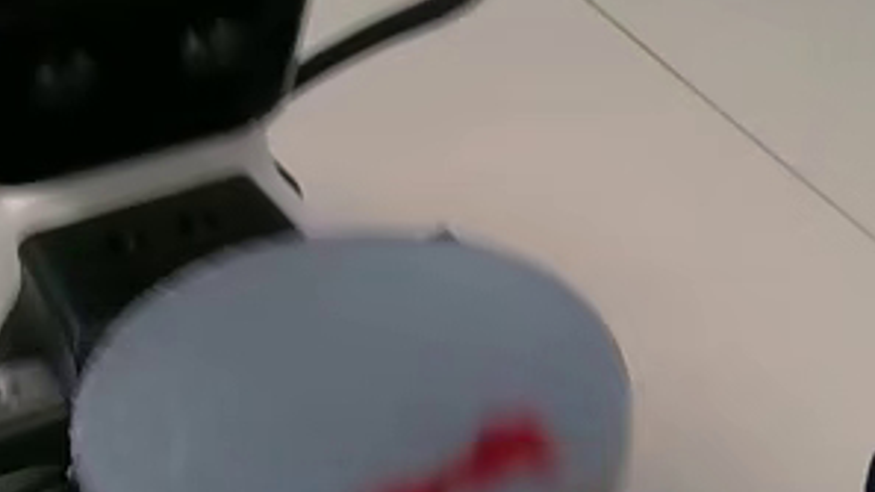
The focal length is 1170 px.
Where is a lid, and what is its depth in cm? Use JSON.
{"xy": [363, 431], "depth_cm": 10.1}
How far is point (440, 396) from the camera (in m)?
0.104
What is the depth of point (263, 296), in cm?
11.7
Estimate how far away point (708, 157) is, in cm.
47.5
